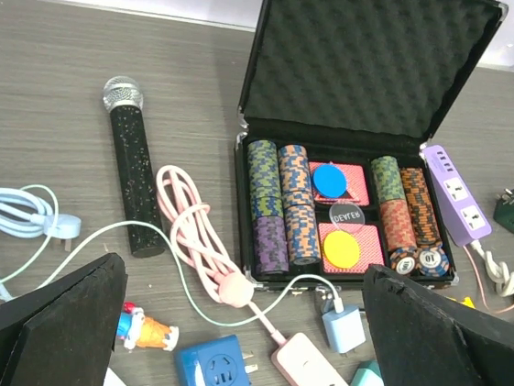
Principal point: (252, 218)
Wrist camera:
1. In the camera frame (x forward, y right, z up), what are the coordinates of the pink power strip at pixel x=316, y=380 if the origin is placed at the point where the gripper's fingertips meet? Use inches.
(11.2, 2.9, -6.3)
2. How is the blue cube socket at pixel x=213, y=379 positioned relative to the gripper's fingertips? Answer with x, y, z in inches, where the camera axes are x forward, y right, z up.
(8.9, -1.3, -5.3)
